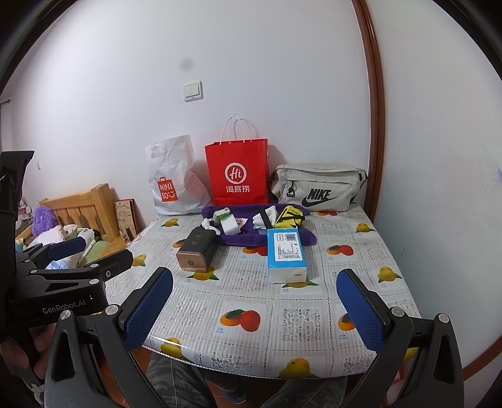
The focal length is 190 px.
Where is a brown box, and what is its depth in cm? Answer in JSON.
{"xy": [196, 249], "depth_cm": 48.2}
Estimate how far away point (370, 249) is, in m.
0.516
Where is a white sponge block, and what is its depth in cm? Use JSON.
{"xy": [229, 227], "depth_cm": 62.5}
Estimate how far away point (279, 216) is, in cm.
63.9
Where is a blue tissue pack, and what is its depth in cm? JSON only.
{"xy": [286, 253], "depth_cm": 45.8}
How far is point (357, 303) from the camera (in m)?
0.083
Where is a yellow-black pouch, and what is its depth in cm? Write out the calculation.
Pixel: (290, 218)
Edge pixels: (279, 214), (300, 225)
Size in pixels = √((300 − 279)² + (225 − 214)²) = 24 px
Real size ≈ 7.9 cm
Distance = focal length × real size ÷ size in pixels = 190 × 7.9 ÷ 24 = 62.5 cm
